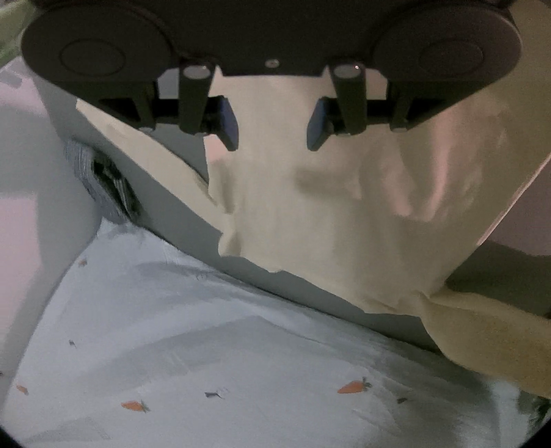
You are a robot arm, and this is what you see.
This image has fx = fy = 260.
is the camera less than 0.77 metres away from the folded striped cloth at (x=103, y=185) yep
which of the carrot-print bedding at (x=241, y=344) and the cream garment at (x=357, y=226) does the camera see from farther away carrot-print bedding
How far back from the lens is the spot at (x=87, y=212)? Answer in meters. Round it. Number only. 0.76
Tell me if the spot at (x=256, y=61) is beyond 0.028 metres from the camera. yep
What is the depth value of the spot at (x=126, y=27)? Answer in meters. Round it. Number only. 0.04
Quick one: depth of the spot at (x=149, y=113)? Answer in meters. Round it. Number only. 0.08
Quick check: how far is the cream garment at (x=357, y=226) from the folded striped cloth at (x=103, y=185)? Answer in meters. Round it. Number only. 0.56
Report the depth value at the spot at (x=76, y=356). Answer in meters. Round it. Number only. 0.47
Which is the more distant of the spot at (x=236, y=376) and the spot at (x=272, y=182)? spot at (x=236, y=376)
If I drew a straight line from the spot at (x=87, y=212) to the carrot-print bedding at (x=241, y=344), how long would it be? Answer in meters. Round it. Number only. 0.71
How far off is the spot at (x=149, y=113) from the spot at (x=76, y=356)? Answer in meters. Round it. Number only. 0.77
